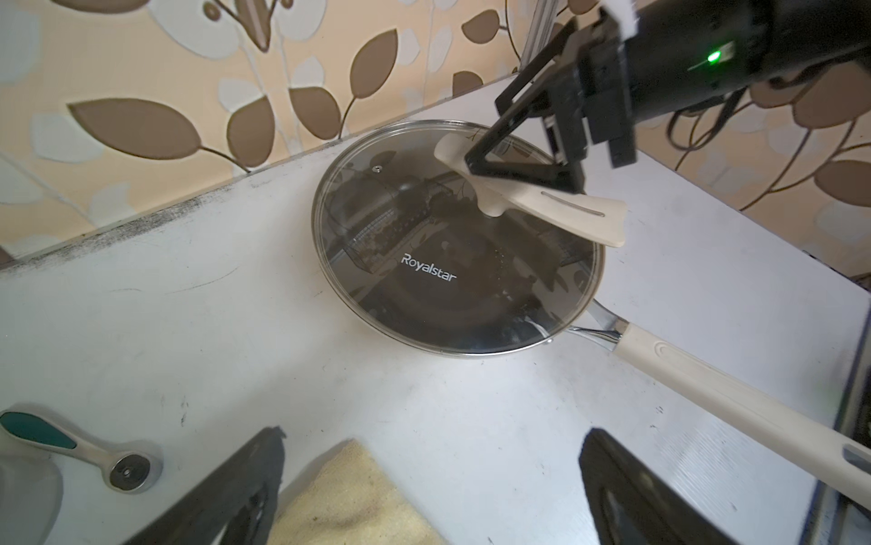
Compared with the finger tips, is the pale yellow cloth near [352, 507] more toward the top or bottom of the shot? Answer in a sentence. The pale yellow cloth near [352, 507] is closer to the bottom edge than the finger tips.
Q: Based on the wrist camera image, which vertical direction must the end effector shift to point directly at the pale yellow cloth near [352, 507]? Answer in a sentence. It has to go down to point at the pale yellow cloth.
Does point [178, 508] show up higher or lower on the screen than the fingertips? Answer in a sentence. In the 2D image, point [178, 508] appears lower than the fingertips.
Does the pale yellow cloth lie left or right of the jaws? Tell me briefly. Confirmed: left.
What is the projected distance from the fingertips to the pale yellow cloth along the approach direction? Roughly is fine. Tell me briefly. 0.08 m more.
